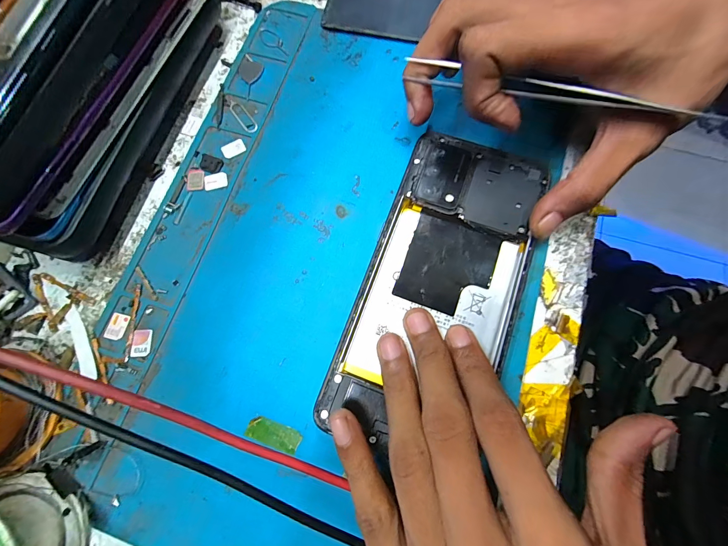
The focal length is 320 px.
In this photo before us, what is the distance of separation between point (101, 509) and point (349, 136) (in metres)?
0.21

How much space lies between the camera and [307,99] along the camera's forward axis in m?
0.19

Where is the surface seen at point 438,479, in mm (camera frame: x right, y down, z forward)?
(24, 67, 103)

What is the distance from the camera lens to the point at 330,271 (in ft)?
0.53

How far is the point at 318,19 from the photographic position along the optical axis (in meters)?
0.20

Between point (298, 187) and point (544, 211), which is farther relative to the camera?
point (298, 187)

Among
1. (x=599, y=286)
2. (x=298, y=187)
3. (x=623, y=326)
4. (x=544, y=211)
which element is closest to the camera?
(x=544, y=211)

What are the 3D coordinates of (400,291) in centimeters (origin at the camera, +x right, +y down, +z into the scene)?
(1.7, 0.9, 15.0)

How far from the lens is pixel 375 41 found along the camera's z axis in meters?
0.20

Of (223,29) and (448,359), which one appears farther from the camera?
(223,29)

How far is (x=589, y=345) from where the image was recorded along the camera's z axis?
1.093 feet

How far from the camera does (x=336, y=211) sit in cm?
17.0

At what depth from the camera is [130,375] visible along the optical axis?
149mm

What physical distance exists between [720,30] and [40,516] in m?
0.33

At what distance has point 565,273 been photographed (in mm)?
160

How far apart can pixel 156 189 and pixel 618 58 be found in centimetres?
22.0

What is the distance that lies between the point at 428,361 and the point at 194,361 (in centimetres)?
10.8

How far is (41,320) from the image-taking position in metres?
0.16

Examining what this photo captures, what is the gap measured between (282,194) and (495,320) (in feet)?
0.41

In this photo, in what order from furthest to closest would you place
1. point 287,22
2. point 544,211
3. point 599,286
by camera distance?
point 599,286, point 287,22, point 544,211

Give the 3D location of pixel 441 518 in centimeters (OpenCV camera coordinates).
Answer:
(2.4, 7.6, 9.9)

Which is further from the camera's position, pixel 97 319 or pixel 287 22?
pixel 287 22

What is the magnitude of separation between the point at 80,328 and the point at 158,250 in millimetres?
51
